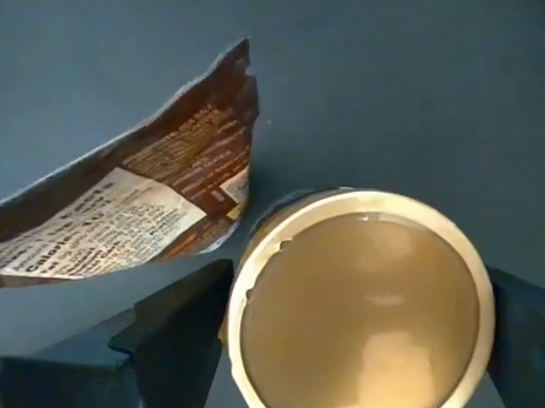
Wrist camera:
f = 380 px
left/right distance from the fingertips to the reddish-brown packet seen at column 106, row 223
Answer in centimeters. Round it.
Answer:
left: 6 cm
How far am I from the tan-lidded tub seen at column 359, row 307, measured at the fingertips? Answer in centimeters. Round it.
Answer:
3 cm
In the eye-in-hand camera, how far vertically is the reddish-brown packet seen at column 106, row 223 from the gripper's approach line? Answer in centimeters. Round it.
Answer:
up: 2 cm
